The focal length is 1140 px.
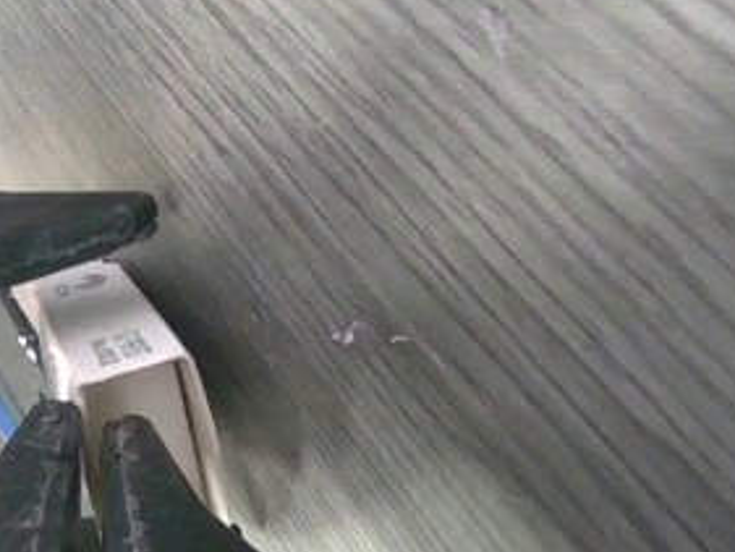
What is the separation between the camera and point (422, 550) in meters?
0.14

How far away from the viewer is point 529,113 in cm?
9.3

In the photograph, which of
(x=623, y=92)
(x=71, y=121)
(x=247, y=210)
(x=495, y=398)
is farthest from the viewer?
(x=71, y=121)

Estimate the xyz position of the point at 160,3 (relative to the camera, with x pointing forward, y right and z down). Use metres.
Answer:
(0.141, -0.026, -0.034)

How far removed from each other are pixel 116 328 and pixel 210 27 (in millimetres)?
51

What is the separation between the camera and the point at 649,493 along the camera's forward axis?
9.8cm

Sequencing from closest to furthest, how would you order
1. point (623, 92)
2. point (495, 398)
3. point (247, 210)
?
1. point (623, 92)
2. point (495, 398)
3. point (247, 210)

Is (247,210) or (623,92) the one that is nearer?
(623,92)

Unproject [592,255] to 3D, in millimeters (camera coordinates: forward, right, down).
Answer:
(93, 17, -2)

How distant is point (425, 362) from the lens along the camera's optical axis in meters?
0.12

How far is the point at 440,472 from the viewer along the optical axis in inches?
4.91

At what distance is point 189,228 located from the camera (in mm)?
159

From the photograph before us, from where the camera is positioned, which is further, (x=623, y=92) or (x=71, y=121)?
(x=71, y=121)

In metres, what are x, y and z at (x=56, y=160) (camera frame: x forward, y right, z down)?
(0.201, -0.057, -0.021)

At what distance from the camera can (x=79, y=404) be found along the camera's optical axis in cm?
14.9

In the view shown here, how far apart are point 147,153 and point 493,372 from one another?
7.3 centimetres

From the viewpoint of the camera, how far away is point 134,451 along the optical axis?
0.390 ft

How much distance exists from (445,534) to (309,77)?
5.2 cm

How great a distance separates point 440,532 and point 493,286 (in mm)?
37

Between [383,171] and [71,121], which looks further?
[71,121]

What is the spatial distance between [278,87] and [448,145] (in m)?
0.03

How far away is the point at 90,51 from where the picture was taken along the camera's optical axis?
0.543 feet

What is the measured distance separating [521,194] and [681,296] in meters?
0.02
